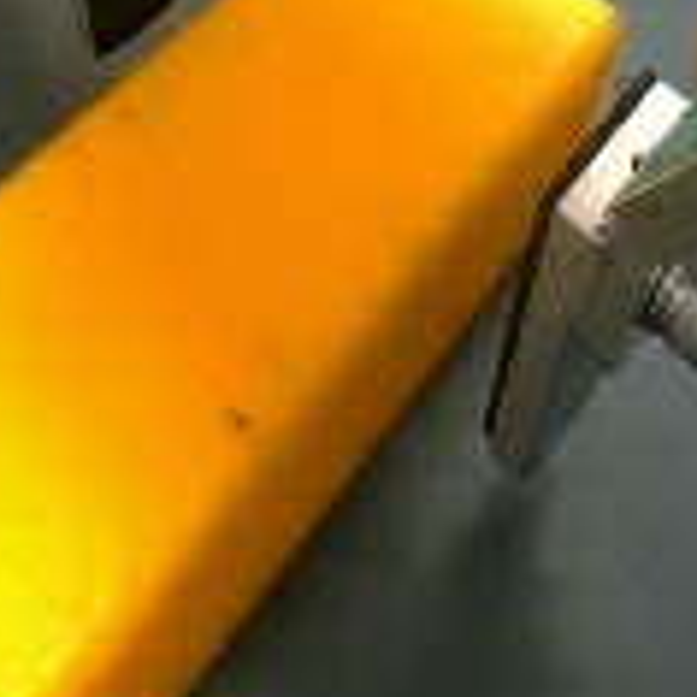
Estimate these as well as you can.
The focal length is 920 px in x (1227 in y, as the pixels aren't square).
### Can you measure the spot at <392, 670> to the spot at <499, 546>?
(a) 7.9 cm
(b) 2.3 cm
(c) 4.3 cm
b

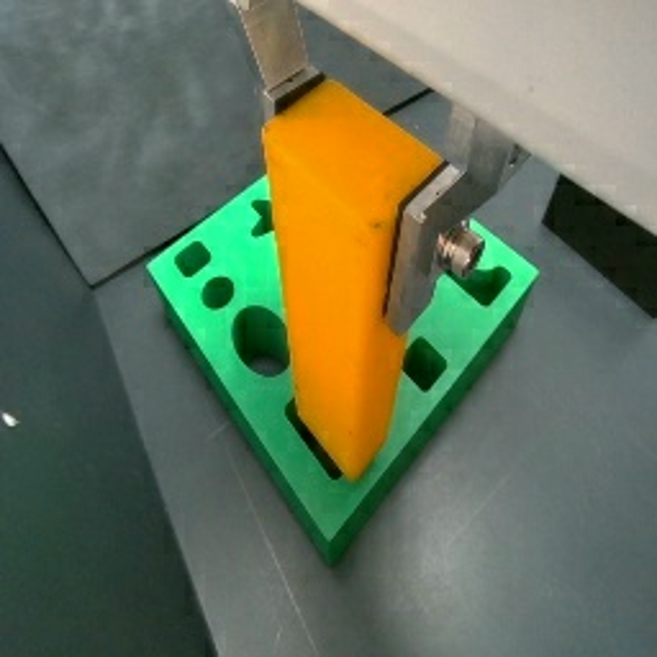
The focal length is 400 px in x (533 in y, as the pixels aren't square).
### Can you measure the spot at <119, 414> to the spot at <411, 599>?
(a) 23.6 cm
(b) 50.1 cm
a

